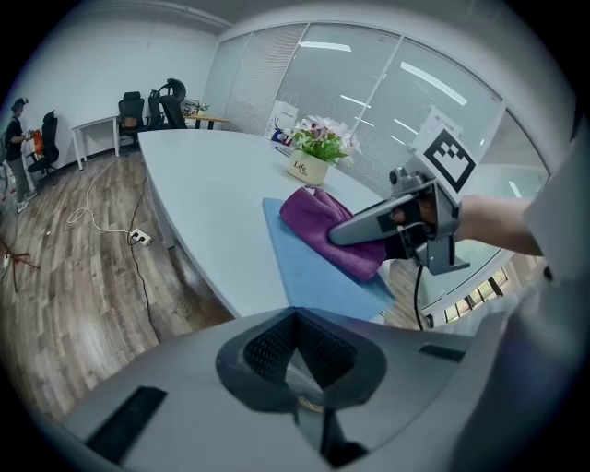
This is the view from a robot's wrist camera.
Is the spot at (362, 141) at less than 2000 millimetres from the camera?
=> Yes
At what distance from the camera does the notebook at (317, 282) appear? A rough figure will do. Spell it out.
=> One hundred forty-six millimetres
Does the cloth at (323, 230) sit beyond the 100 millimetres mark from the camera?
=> Yes
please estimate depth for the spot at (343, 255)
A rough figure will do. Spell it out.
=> One hundred sixty-four millimetres
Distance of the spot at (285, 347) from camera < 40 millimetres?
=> No
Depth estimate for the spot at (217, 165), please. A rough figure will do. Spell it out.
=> Two hundred eighty-two millimetres
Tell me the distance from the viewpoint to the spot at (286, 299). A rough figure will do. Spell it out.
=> One hundred twenty-five millimetres
